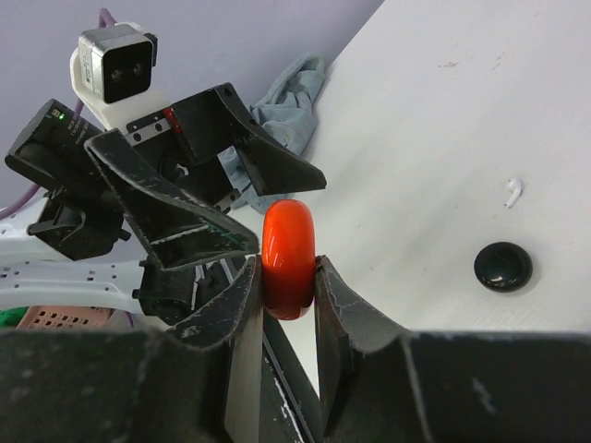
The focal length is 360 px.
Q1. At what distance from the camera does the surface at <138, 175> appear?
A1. 21.9cm, roughly.

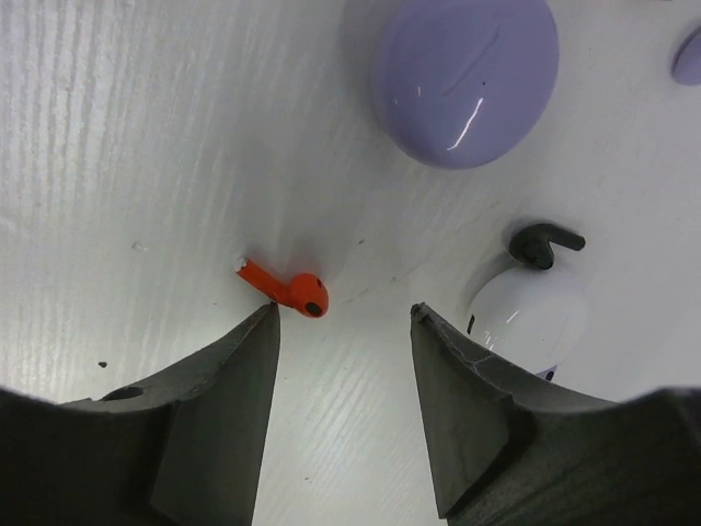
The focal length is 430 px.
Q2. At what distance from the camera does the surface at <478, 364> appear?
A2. 9.1cm, roughly.

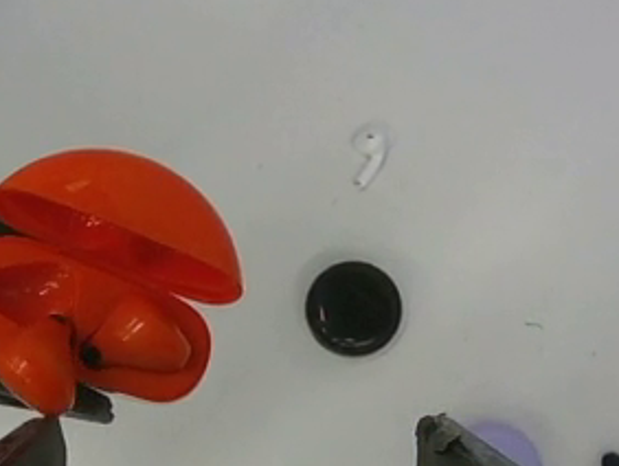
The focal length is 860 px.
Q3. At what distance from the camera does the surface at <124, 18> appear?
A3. 48.2cm, roughly.

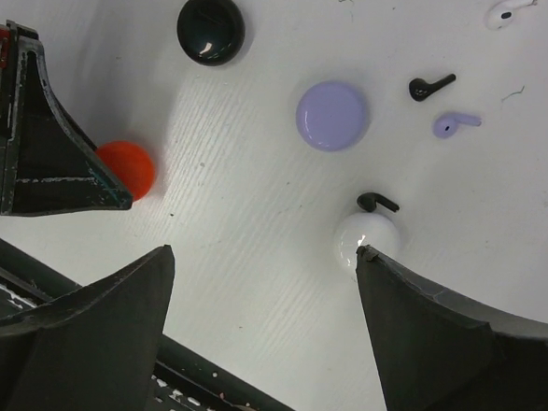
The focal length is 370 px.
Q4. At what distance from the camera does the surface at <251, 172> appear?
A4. 28.7cm, roughly.

